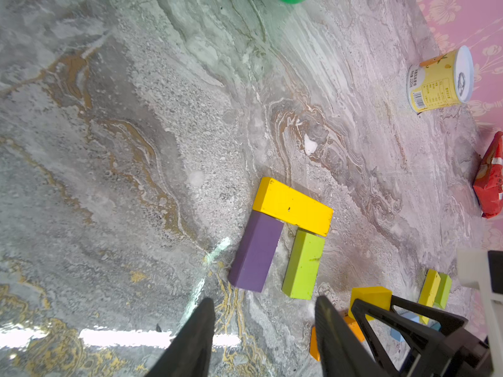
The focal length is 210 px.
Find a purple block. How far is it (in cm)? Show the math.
Position in the image: (258, 245)
Endpoints: (239, 246), (272, 258)
Apparent size = √((272 - 239)² + (258 - 246)²) = 35 px
Actual size ≈ 3.1 cm
Distance from the camera = focal length × actual size / apparent size = 210 × 3.1 / 35 = 18.6 cm
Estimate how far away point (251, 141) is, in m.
0.191
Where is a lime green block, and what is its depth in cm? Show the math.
Position in the image: (308, 245)
Endpoints: (289, 261), (318, 269)
Apparent size = √((318 - 289)² + (269 - 261)²) = 30 px
Actual size ≈ 3.2 cm
Distance from the camera = focal length × actual size / apparent size = 210 × 3.2 / 30 = 22.4 cm
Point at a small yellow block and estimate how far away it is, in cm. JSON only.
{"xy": [433, 279], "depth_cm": 39.8}
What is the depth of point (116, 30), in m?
0.134
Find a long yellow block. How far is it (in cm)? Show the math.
Position in the image: (283, 203)
Endpoints: (288, 222), (299, 192)
Apparent size = √((299 - 288)² + (222 - 192)²) = 32 px
Actual size ≈ 2.9 cm
Distance from the camera = focal length × actual size / apparent size = 210 × 2.9 / 32 = 19.0 cm
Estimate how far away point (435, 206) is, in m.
0.425
